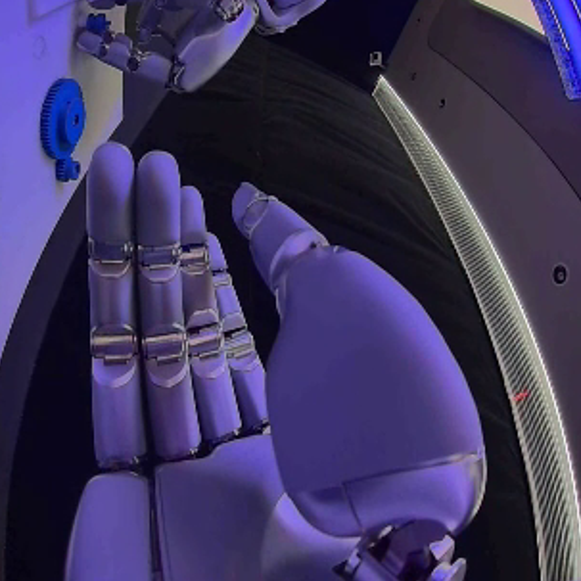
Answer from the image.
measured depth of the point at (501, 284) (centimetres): 85.4
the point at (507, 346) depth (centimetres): 78.7
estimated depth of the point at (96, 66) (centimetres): 20.2
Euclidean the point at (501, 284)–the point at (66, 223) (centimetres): 128.5
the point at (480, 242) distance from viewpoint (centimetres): 96.7
